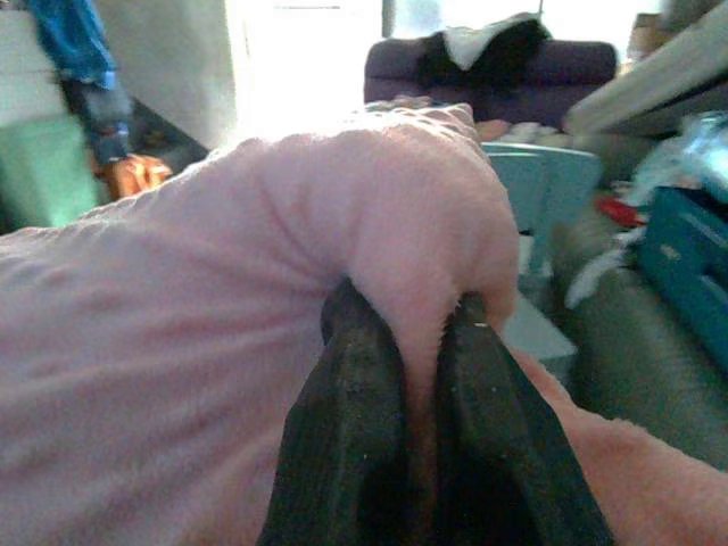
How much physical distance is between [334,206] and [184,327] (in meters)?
0.046

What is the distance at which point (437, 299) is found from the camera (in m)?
0.074

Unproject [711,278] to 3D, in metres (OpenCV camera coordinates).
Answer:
(0.528, 0.016, 0.702)

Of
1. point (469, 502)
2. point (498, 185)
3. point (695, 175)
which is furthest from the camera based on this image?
point (695, 175)

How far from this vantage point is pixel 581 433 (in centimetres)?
8.1

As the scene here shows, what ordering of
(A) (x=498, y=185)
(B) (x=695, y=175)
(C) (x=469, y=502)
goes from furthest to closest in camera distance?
(B) (x=695, y=175), (A) (x=498, y=185), (C) (x=469, y=502)

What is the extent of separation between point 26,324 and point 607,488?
4.92 inches

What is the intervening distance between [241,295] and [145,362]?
2.5 centimetres

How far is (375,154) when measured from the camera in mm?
88

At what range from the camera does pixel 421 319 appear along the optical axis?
73 mm

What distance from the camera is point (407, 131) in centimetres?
9.4

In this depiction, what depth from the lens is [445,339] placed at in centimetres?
7.3

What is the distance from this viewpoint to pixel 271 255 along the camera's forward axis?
4.28 inches

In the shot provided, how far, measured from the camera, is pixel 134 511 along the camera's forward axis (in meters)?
0.079

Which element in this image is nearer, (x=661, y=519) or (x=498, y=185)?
(x=661, y=519)

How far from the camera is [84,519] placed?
0.079 metres

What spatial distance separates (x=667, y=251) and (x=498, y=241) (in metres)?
0.908

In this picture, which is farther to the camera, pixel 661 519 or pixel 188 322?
pixel 188 322

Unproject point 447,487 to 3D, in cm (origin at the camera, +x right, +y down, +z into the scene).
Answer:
(1.2, 3.0, 6.4)

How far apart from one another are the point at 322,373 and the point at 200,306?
54mm

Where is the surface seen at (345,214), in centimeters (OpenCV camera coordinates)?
(-0.3, -1.0, 9.0)

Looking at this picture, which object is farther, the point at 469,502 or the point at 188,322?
the point at 188,322
